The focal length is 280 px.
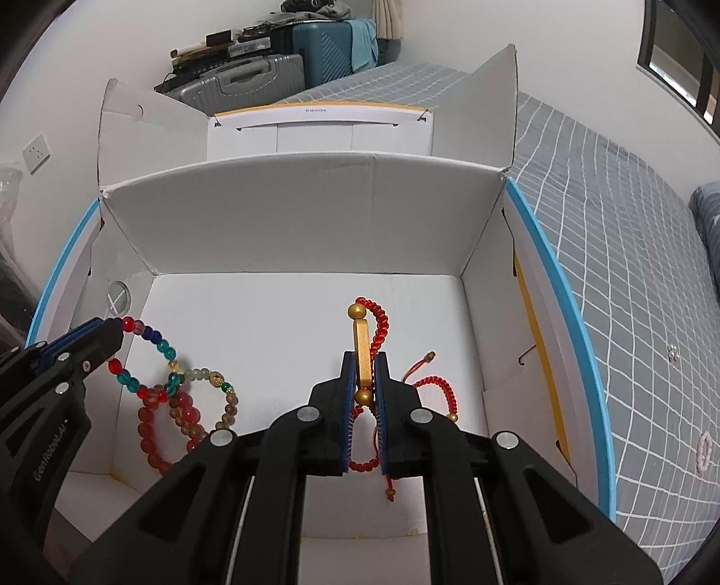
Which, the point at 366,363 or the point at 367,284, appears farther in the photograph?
the point at 367,284

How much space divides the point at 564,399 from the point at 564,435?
0.019m

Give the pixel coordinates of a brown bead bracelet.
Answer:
[225, 405]

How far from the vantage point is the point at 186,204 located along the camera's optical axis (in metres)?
0.174

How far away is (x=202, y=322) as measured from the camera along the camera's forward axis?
0.215m

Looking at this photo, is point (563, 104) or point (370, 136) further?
point (563, 104)

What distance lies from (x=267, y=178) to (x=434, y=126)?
29.1cm

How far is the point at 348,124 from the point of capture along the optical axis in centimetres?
34.0

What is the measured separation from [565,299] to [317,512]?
19.6 centimetres

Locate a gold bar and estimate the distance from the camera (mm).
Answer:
(362,356), 110 mm

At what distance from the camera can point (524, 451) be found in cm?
5.8

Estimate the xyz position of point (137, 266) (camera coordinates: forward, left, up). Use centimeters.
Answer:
(20.7, 23.2, 2.7)

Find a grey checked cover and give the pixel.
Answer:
[630,225]

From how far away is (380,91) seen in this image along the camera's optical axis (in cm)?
66.5

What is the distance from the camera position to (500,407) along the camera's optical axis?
16.5cm

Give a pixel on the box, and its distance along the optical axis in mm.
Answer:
(315, 225), 202 mm

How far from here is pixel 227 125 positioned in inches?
12.73

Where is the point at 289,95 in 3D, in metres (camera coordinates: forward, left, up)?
(0.691, 0.249, 0.627)

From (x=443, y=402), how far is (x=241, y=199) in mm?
209

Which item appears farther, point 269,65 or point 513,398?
point 269,65

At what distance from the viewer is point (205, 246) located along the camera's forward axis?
0.213 m
